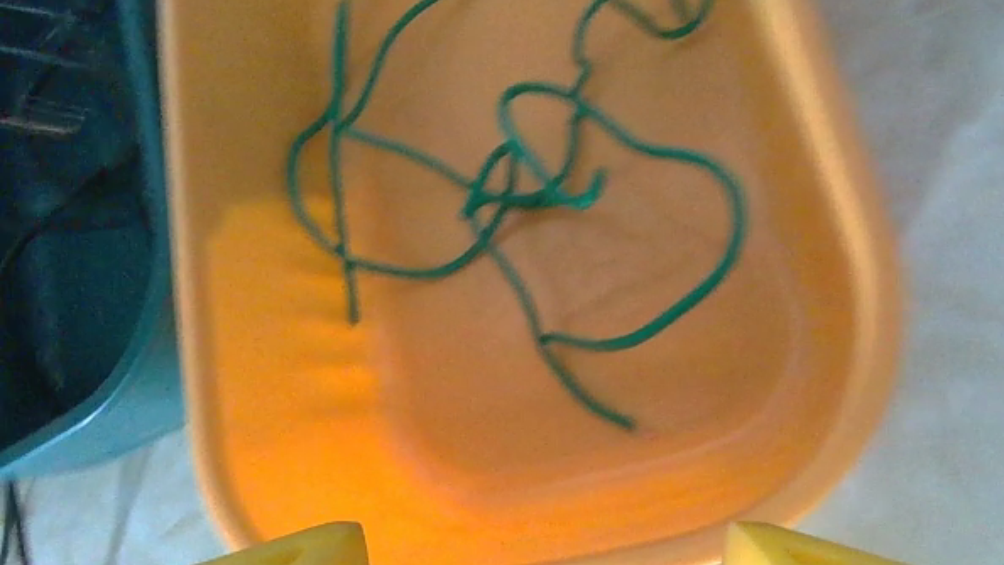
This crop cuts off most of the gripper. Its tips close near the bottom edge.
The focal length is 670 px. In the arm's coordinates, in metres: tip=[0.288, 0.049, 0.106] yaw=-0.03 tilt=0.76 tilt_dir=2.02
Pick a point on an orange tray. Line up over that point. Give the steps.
Orange tray: pixel (418, 423)
Going straight down, the gripper lands at: (621, 527)
Offset right in the picture: about -0.084 m
Offset up in the picture: about 0.022 m
Picture right, in the arm's axes = (cos(yaw), sin(yaw)) = (cos(-0.03), sin(-0.03)) = (1.000, -0.030)
Picture up, in the arm's axes = (-sin(yaw), cos(yaw)) = (0.030, 1.000)
Move = offset right * picture right + offset up * picture up = -0.084 * (1.000, -0.030) + 0.022 * (0.030, 1.000) = (-0.083, 0.025) m
Target = tip + move = (0.288, 0.049) + (-0.083, 0.025) = (0.205, 0.074) m
Distance to move = sqrt((-0.083)^2 + 0.025^2) = 0.087 m
Lined up to begin with (within 0.02 m)? 0.087 >= 0.02, so no
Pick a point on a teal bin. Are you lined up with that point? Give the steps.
Teal bin: pixel (88, 340)
Going straight down, the gripper lands at: (621, 527)
Offset right in the picture: about -0.251 m
Offset up in the picture: about 0.061 m
Picture right, in the arm's axes = (cos(yaw), sin(yaw)) = (cos(-0.03), sin(-0.03)) = (1.000, -0.030)
Picture up, in the arm's axes = (-sin(yaw), cos(yaw)) = (0.030, 1.000)
Move = offset right * picture right + offset up * picture up = -0.251 * (1.000, -0.030) + 0.061 * (0.030, 1.000) = (-0.249, 0.069) m
Target = tip + move = (0.288, 0.049) + (-0.249, 0.069) = (0.039, 0.118) m
Distance to move = sqrt((-0.249)^2 + 0.069^2) = 0.258 m
Lined up (within 0.02 m)? 0.258 >= 0.02, so no
